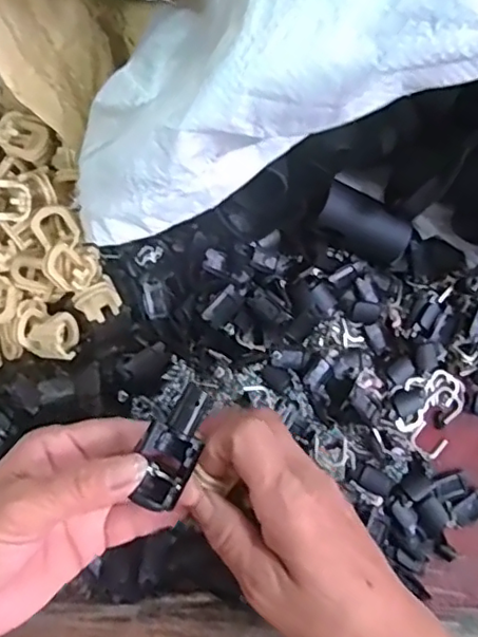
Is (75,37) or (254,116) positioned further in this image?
(75,37)

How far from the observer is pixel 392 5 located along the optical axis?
0.19 metres

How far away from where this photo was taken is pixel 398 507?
1.142 feet

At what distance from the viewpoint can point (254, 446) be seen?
26.8 centimetres

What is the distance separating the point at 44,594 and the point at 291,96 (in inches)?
9.45

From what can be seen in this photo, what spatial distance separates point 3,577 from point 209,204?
0.18 metres

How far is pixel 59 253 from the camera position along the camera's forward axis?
1.040 ft

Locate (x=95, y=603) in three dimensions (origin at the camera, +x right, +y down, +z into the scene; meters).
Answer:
(-0.076, 0.151, 0.334)

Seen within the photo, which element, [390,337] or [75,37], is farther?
[390,337]

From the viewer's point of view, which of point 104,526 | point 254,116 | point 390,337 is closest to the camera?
point 254,116

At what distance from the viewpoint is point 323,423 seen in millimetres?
358

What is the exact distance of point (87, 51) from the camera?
1.085ft

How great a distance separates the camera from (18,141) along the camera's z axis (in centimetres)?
33.0

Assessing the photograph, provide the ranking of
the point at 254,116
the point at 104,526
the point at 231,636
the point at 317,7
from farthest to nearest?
the point at 231,636
the point at 104,526
the point at 254,116
the point at 317,7

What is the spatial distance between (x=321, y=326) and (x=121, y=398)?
12.1cm

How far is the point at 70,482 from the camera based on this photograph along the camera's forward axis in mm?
249

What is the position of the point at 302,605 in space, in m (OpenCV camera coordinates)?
(0.026, 0.117, 0.255)

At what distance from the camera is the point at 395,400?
363 millimetres

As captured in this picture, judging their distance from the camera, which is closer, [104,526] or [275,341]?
[104,526]

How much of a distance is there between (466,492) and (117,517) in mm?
198

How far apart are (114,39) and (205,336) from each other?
0.18 m

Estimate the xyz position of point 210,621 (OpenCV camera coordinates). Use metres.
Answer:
(-0.015, 0.161, 0.333)
